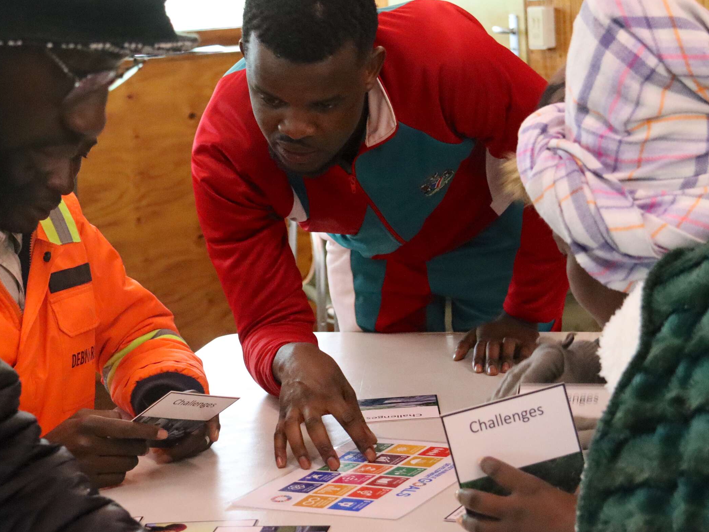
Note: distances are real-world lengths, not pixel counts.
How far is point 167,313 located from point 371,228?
47cm

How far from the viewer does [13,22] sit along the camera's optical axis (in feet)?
1.54

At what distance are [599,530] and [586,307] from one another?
369mm

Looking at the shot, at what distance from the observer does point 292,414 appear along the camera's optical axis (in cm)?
142

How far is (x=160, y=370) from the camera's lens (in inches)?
60.1

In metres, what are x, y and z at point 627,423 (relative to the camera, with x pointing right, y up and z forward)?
(0.26, -0.15, 0.81)

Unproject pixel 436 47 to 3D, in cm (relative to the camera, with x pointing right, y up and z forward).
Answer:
(16, 42, 169)

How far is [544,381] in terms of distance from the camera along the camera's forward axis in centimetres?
139

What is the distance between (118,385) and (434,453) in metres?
0.60

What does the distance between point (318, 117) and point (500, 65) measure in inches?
17.9

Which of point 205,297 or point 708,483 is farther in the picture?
point 205,297

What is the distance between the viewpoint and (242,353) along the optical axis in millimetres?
2017

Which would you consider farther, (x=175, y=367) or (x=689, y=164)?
(x=175, y=367)

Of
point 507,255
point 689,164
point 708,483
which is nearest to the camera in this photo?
point 708,483

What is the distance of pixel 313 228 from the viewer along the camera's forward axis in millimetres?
1917

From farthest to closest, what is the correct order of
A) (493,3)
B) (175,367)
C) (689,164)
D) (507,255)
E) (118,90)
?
(493,3), (118,90), (507,255), (175,367), (689,164)

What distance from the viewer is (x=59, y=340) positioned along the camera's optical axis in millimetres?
1465

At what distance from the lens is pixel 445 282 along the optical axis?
2110mm

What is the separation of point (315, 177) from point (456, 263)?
1.68 ft

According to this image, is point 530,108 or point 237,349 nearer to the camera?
point 530,108

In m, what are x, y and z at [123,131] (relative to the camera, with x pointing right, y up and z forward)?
(-0.92, 0.54, 3.53)

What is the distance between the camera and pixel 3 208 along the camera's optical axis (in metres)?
0.54

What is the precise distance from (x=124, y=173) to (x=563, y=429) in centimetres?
284
